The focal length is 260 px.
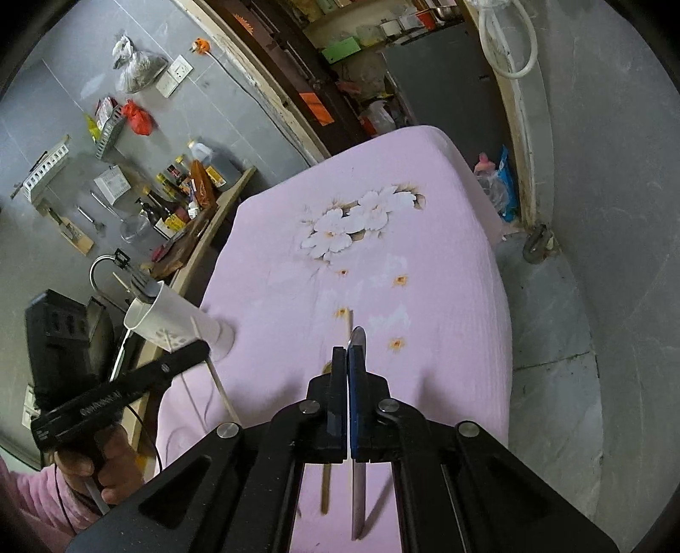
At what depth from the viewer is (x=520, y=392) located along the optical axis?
0.67 m

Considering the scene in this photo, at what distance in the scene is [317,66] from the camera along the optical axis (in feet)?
3.79

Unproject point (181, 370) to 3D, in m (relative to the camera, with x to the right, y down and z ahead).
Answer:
(-0.116, 0.060, 0.156)

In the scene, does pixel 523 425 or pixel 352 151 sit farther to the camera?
pixel 523 425

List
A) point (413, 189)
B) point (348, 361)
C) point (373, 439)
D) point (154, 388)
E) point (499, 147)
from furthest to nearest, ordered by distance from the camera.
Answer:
1. point (499, 147)
2. point (413, 189)
3. point (154, 388)
4. point (348, 361)
5. point (373, 439)

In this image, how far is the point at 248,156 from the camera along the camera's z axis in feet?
2.76

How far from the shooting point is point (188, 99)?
625 millimetres

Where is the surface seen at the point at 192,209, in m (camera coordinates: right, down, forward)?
(-0.579, -0.301, 0.861)

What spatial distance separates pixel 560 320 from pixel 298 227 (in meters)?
0.93

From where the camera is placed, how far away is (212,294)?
451 millimetres

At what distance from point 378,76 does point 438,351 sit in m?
2.00

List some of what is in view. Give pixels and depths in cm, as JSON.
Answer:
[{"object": "holder", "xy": [179, 319], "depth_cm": 28.4}, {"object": "thin metal utensil", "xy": [358, 336], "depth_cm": 13.3}]

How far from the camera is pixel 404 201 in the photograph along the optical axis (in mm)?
315

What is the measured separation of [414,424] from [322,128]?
103.0 cm

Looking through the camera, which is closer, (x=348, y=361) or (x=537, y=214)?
(x=348, y=361)

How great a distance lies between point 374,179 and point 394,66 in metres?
0.84

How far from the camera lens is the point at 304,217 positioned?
0.42 m

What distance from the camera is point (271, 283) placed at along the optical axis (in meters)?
0.36
